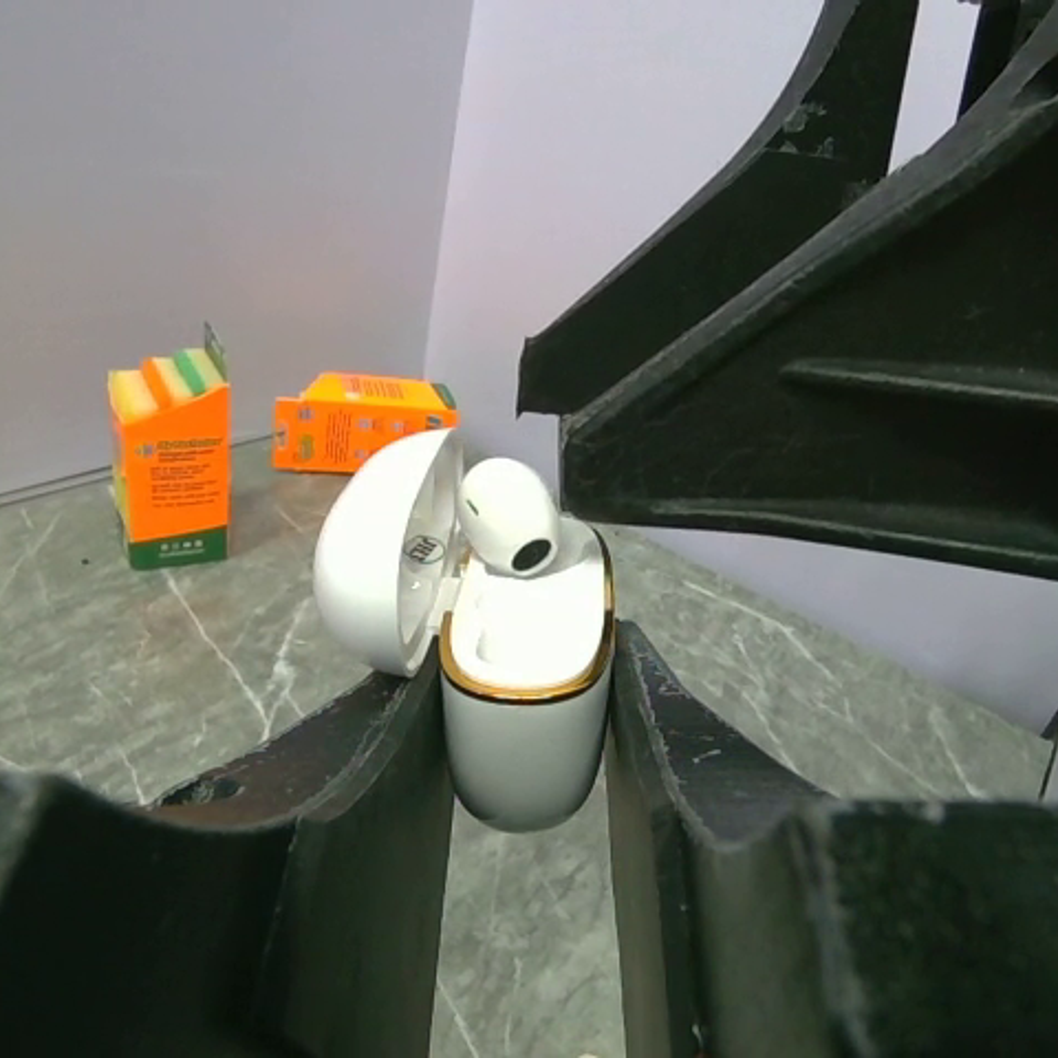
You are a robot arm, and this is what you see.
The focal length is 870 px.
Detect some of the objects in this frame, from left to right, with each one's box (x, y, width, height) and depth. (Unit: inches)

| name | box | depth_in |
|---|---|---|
| orange box | [108, 324, 121, 245] | 22.4 |
| orange box | [273, 373, 185, 101] | 30.2 |
| white earbud | [458, 458, 102, 119] | 5.0 |

